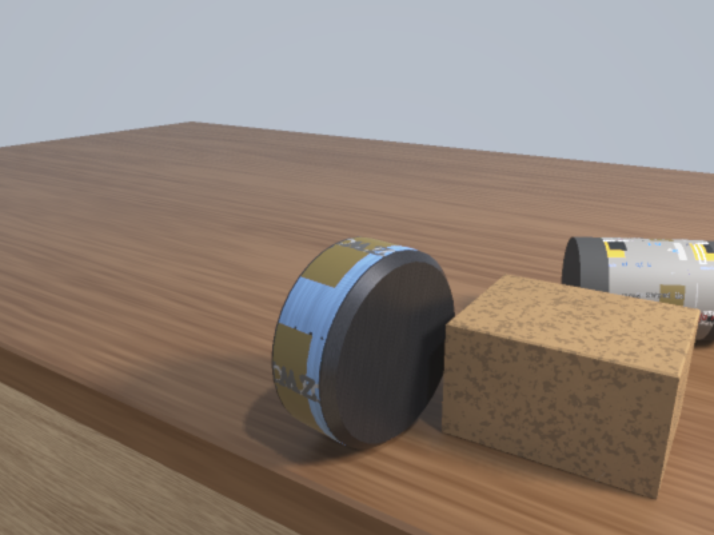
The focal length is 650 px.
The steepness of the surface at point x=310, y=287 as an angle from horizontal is 43°.
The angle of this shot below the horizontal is 19°.
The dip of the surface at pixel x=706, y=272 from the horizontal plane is 50°.
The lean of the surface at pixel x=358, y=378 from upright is 0°.
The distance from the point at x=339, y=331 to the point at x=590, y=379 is 0.10m.
